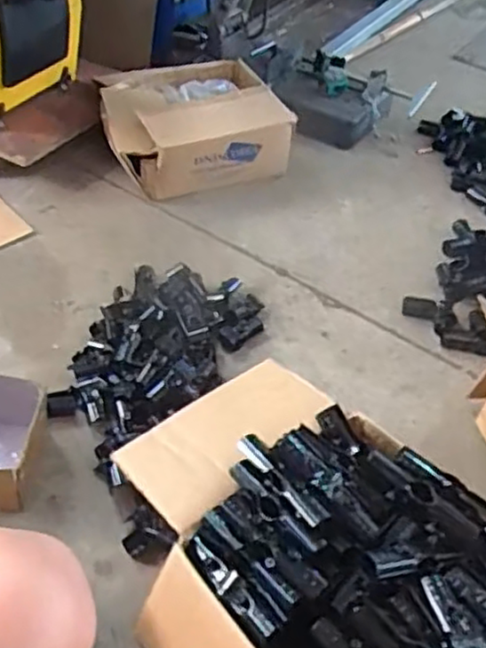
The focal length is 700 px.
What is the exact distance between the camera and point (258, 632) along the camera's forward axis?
2.279 feet

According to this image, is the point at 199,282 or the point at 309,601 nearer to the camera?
the point at 309,601

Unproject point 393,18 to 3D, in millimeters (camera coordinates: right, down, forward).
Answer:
(433, -888, 1999)

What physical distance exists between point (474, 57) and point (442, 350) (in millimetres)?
1238

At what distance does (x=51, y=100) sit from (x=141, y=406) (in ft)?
2.645

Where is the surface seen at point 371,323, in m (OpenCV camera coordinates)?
(0.219, -0.003, 1.217)

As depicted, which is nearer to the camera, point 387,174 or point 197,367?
point 197,367

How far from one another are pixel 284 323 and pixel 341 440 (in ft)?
1.241

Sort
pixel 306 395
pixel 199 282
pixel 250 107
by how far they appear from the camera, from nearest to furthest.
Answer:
pixel 306 395
pixel 199 282
pixel 250 107

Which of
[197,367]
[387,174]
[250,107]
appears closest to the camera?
[197,367]

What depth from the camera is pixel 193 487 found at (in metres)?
0.781

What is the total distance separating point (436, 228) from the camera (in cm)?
144.7

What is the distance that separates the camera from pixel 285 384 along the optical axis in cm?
89.9

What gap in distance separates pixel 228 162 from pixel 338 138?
35.7 cm

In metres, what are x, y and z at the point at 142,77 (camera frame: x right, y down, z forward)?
(-0.227, -0.559, 1.534)

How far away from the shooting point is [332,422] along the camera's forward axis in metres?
0.855

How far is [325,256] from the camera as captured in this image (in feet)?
4.377

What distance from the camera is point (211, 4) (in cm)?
182.4

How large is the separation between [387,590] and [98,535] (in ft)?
1.198

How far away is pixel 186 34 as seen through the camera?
185.3 cm

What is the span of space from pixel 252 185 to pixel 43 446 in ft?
2.352

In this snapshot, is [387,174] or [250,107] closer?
[250,107]

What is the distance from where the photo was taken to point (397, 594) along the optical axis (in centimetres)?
71.2
